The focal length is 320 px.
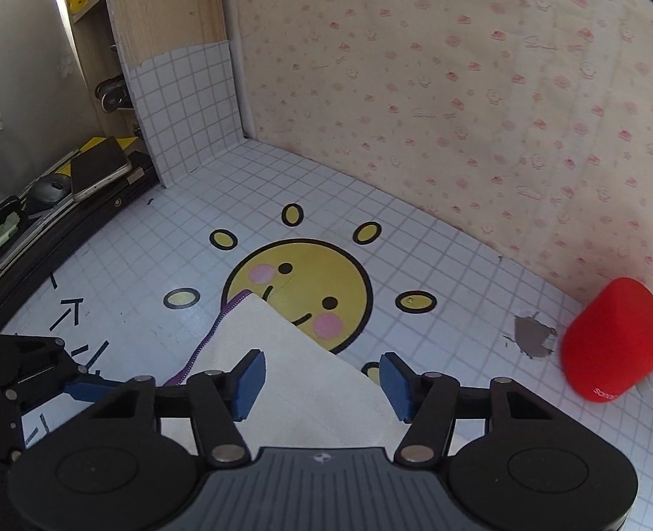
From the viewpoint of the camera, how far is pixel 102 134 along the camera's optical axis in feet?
1.324

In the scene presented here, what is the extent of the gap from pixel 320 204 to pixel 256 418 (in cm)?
21.0

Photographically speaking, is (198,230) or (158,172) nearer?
(198,230)

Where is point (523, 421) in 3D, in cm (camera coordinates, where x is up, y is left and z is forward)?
(-3.7, -4.8, 6.1)

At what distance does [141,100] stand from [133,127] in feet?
0.532

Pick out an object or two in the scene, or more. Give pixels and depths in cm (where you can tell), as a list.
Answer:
- pink-patterned wall (449, 90): 21.3 cm
- red cylinder speaker (609, 341)

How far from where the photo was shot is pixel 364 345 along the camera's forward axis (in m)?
0.221

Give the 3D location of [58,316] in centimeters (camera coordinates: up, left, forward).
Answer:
(-4.6, 26.4, 23.2)

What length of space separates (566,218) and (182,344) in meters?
0.320

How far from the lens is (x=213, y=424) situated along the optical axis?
0.210 feet

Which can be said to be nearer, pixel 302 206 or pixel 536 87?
pixel 536 87

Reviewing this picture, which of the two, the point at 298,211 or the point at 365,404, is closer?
the point at 365,404

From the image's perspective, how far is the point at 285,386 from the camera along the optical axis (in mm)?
201

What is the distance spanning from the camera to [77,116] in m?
0.352

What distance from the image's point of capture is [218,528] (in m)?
0.031

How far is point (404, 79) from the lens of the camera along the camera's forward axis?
0.232 metres

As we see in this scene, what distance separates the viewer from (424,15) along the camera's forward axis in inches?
6.92

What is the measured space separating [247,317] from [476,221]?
222 mm
